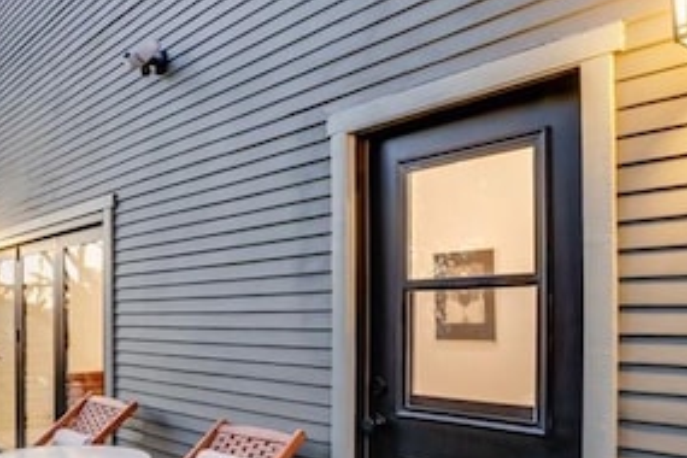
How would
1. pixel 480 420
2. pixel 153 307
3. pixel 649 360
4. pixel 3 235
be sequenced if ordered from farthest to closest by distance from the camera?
1. pixel 3 235
2. pixel 153 307
3. pixel 480 420
4. pixel 649 360

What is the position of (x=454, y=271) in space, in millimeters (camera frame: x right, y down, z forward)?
(389, 166, 2731)

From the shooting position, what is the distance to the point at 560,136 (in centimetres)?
246

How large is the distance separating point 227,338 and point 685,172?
87.9 inches

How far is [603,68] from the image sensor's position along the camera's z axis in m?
2.29

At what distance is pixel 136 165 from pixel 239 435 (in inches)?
82.9

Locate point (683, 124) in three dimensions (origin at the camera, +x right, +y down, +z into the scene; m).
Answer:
(0.88, -0.26, 2.13)

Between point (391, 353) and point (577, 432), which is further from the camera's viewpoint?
point (391, 353)

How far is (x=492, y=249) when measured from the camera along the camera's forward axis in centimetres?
262

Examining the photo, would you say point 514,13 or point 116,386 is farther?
point 116,386

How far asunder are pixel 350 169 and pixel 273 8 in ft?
3.35

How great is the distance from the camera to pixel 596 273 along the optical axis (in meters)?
2.21

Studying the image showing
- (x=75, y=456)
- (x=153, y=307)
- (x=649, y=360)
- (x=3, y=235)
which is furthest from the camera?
(x=3, y=235)

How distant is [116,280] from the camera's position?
458cm

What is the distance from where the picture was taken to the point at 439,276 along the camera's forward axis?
2775 mm

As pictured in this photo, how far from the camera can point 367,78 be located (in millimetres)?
3030

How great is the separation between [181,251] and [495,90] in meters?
2.10

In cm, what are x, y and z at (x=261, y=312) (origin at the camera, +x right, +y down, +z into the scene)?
(-40, 40, 342)

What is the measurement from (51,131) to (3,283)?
5.87 feet

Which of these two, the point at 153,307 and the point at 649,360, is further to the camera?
the point at 153,307

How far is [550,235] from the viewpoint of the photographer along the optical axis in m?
2.44

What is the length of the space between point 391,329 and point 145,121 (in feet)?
7.73

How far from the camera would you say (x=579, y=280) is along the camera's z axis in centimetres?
235
